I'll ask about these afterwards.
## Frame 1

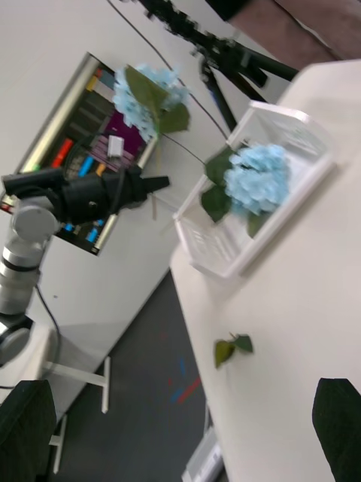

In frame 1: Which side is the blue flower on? right
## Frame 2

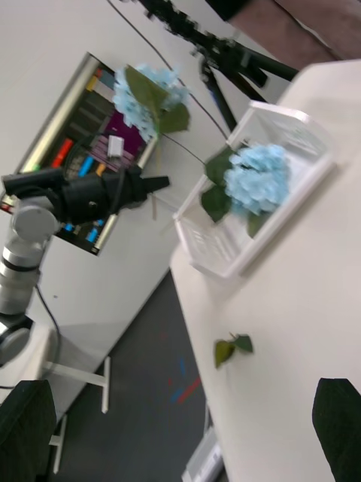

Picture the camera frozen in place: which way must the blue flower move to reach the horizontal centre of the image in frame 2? left
